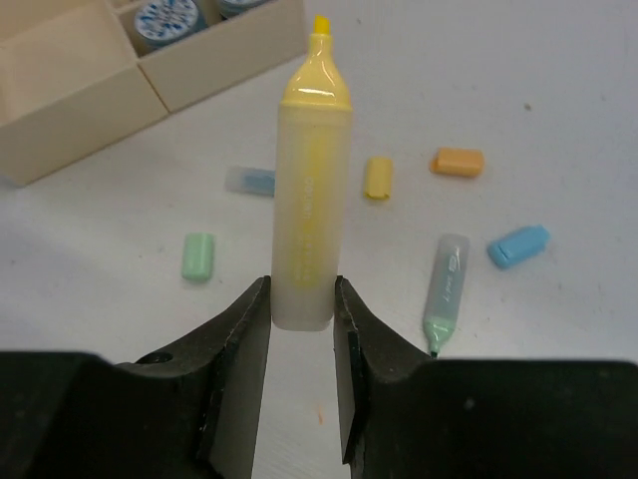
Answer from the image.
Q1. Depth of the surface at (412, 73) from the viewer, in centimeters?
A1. 40.5 cm.

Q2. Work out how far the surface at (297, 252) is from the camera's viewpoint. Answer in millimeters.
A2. 130 mm.

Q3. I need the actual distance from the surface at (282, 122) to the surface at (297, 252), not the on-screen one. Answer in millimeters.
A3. 42 mm.

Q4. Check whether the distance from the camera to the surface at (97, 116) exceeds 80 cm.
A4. No.

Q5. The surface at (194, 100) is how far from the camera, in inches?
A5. 16.0 in.

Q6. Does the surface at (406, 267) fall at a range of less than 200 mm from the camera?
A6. No.

